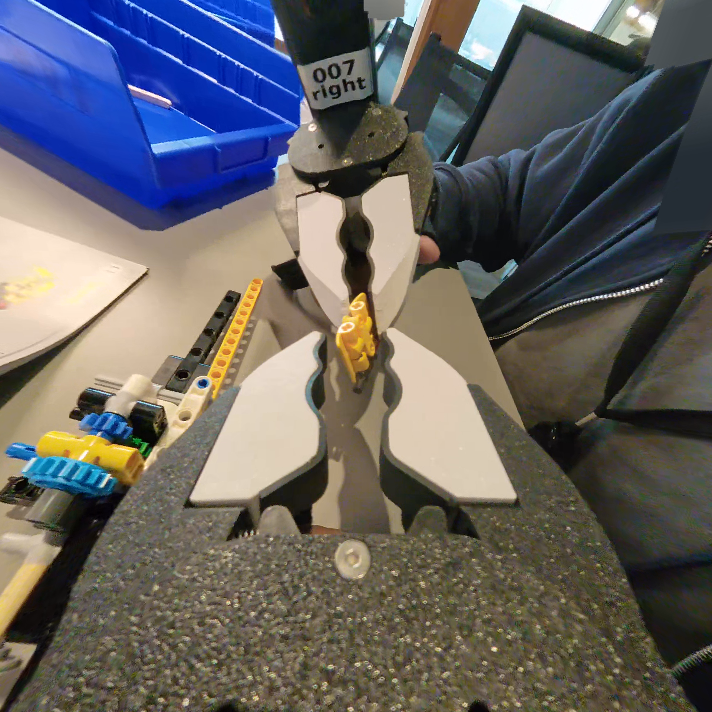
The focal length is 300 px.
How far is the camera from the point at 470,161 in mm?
682

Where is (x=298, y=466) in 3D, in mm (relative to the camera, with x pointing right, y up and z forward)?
(-13, -26, 69)

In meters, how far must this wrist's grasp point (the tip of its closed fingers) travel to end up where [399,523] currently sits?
0.105

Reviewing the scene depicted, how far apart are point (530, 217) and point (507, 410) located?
9.09 inches

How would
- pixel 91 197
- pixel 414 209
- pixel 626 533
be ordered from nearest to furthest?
pixel 414 209 → pixel 626 533 → pixel 91 197

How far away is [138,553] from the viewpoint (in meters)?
0.054

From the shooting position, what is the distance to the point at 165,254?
22.7 centimetres

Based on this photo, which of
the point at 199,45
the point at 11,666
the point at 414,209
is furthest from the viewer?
the point at 199,45

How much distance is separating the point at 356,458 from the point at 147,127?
41.3cm

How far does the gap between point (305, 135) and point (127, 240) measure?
0.153 m

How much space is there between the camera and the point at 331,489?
0.161 m

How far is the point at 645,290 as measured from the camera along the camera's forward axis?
0.680 ft

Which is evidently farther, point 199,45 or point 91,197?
point 199,45

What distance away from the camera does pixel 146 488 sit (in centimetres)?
6.5

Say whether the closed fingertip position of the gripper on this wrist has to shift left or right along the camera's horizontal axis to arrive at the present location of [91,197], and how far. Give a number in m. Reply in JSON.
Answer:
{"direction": "left", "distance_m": 0.209}

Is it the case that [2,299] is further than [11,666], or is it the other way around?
[2,299]

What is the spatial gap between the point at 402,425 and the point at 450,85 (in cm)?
125.4

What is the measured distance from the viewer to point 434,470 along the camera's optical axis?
0.225 feet

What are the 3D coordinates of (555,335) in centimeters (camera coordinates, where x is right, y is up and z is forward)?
(16.9, 1.8, 25.3)

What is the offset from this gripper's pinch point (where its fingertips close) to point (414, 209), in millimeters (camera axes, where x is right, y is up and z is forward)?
(31, 67, 11)

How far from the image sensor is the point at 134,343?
175mm

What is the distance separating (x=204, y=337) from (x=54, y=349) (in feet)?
0.240

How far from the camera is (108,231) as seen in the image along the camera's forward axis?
221 mm

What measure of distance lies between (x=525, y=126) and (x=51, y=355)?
805mm

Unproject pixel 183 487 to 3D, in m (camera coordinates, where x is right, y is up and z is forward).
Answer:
(-0.038, -0.028, 0.065)

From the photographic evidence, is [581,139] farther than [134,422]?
Yes

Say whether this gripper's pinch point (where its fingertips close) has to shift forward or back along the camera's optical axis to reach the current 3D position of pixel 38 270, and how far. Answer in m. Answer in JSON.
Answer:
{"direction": "forward", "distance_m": 0.036}
